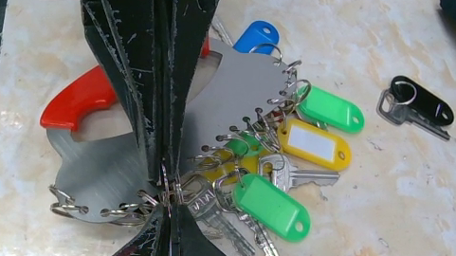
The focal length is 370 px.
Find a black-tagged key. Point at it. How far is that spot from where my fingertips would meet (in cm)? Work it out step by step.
Where the fingertips would meet: pixel (173, 213), depth ≈ 14.9 cm
Black-tagged key: pixel (405, 89), depth ≈ 24.7 cm
Ahead = object depth - fingertip depth = 24.7 - 14.9 = 9.8 cm
Right of the fingertips ≈ 15.3 cm
Down from the fingertips ≈ -7.0 cm
Total distance = √(ahead² + right² + down²) = √(9.8² + 15.3² + (-7.0)²) = 19.5 cm
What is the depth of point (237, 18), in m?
0.252
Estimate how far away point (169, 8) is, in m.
0.122
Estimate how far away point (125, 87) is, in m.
0.170
